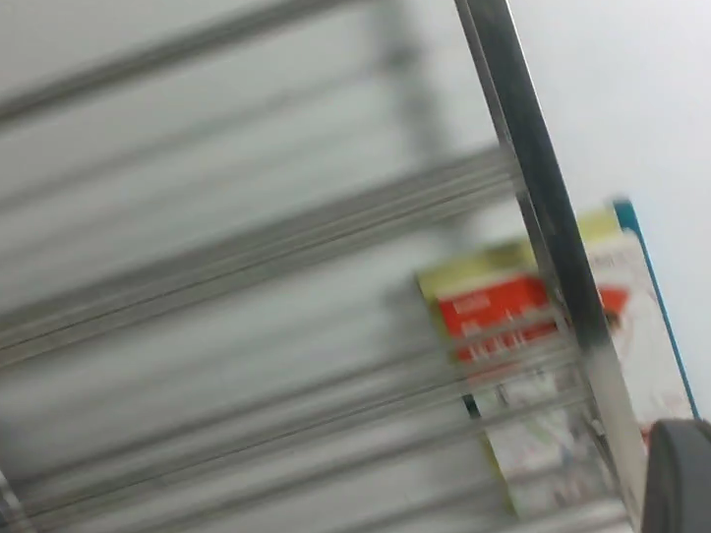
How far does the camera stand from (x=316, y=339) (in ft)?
2.45

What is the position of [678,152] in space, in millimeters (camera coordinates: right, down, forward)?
(250, -88, 681)

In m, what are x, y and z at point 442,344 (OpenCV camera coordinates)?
(0.070, 0.064, 0.722)

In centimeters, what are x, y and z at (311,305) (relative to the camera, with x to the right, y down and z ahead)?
(-3.6, 3.2, 73.7)

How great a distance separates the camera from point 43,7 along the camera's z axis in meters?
0.69

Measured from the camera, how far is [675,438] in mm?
107

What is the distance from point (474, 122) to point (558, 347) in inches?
7.24

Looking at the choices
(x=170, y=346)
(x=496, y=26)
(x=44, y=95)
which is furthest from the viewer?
(x=170, y=346)

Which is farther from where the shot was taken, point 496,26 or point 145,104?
point 145,104

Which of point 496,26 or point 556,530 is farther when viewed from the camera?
point 556,530

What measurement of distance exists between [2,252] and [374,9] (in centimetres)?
36.1

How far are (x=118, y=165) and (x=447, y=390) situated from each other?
0.31 m

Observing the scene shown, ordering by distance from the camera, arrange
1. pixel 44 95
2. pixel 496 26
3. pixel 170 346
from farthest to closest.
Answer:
1. pixel 170 346
2. pixel 44 95
3. pixel 496 26

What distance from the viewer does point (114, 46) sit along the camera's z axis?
688 mm

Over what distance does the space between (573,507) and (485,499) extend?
0.279ft

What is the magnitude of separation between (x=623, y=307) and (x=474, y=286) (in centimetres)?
11.5

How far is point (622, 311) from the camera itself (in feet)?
2.20

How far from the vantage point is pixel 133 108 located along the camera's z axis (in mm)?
702

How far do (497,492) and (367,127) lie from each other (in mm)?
328

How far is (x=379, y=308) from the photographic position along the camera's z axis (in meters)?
0.73

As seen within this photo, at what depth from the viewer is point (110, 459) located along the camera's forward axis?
0.79 m

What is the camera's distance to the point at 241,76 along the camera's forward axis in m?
0.69
